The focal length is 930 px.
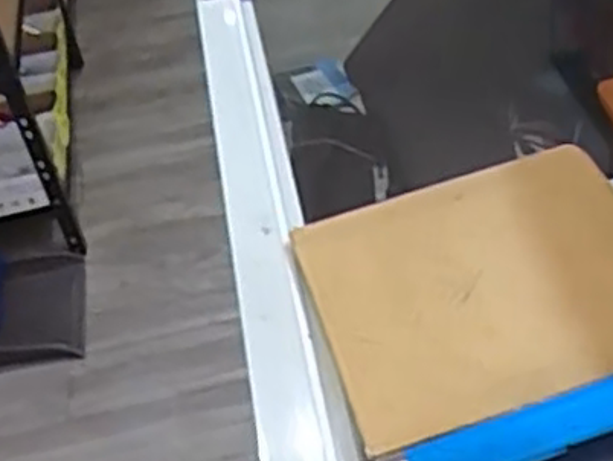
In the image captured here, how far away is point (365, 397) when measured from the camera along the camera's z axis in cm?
41.8

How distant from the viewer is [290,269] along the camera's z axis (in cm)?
45.3

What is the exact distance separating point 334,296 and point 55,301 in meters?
1.554

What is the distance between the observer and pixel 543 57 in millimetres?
756

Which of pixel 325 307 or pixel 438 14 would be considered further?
pixel 438 14

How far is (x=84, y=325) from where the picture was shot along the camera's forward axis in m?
1.912

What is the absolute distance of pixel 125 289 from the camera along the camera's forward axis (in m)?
1.921

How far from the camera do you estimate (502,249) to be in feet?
1.413

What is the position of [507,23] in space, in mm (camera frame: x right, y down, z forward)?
(162, -167, 732)

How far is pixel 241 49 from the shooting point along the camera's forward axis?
1.891ft

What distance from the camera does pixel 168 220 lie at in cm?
195.0

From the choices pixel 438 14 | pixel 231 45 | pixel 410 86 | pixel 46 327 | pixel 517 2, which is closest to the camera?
pixel 231 45

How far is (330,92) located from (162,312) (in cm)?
108.2

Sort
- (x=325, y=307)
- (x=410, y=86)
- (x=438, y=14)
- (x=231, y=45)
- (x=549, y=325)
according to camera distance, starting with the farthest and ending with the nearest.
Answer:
(x=410, y=86), (x=438, y=14), (x=231, y=45), (x=325, y=307), (x=549, y=325)

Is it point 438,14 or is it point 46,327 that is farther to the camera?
point 46,327

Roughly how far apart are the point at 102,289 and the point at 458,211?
1.552 meters

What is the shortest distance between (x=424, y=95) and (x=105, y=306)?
1169mm

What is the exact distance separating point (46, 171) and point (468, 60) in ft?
3.815

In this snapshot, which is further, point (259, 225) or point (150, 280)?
point (150, 280)

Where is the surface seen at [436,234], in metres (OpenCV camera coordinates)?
(0.063, 0.002, 0.448)

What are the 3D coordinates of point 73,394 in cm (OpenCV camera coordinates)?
(-44.3, 31.1, 185.7)

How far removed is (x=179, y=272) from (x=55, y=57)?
0.552m

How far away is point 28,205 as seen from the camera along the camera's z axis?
1818mm
